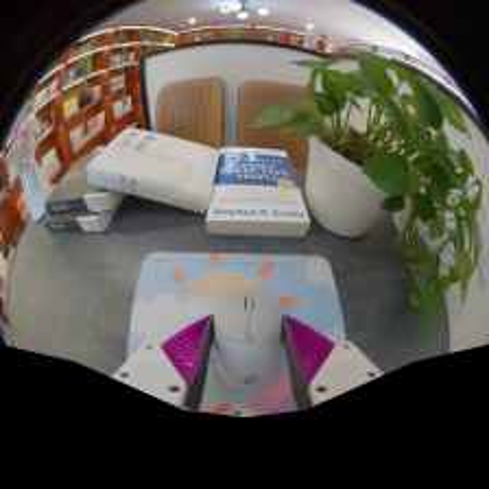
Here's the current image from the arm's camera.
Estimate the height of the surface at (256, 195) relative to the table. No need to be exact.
3 centimetres

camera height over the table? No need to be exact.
21 centimetres

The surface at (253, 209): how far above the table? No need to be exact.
3 centimetres

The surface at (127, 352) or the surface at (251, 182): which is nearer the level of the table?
the surface at (127, 352)

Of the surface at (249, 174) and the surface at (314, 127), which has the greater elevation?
the surface at (314, 127)

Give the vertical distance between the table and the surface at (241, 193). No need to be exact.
3 centimetres

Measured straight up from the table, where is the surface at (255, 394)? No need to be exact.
0 centimetres

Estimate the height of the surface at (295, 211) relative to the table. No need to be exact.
3 centimetres

